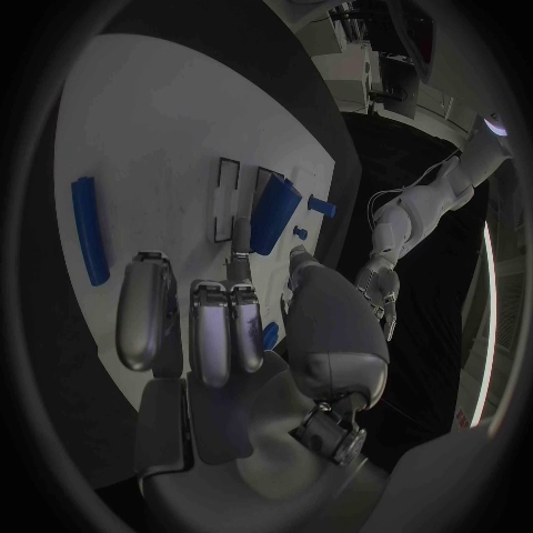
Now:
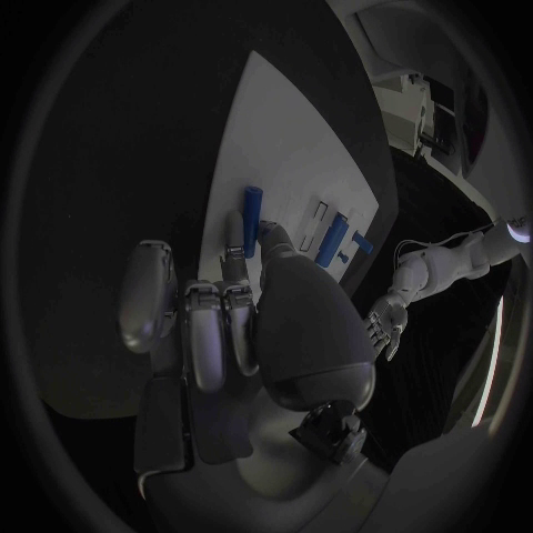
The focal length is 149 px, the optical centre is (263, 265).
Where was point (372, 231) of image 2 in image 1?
[336, 192]
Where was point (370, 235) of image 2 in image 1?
[335, 198]
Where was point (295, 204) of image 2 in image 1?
[185, 184]
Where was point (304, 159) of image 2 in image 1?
[177, 116]
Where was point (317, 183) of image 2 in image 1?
[214, 143]
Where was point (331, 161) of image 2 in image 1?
[231, 106]
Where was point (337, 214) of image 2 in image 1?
[261, 175]
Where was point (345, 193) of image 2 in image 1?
[276, 148]
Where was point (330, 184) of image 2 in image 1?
[241, 139]
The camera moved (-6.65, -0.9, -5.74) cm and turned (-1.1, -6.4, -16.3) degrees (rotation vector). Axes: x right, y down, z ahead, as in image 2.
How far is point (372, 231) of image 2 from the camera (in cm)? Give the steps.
Same point in image 1: (336, 192)
Lens distortion: too large to triangulate
Estimated depth ~ 38.2 cm
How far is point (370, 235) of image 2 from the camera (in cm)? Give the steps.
Same point in image 1: (335, 198)
Lens distortion: too large to triangulate
Estimated depth ~ 38.8 cm
